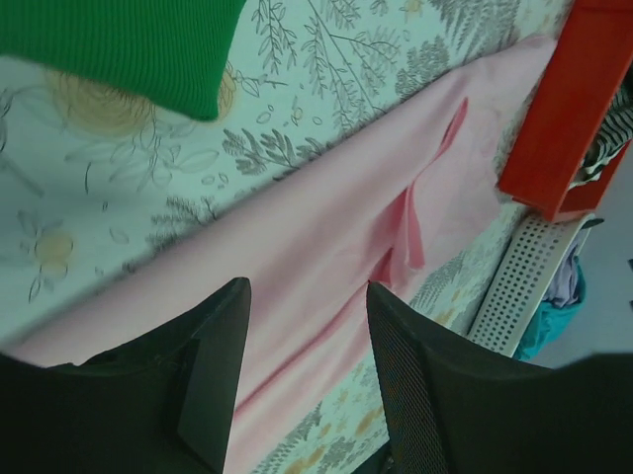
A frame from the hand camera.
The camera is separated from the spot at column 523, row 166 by 47.8 cm.
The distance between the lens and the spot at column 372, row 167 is 27.2 cm.
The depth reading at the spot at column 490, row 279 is 69.5 cm.
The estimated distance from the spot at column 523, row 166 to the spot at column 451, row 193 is 17.0 cm.
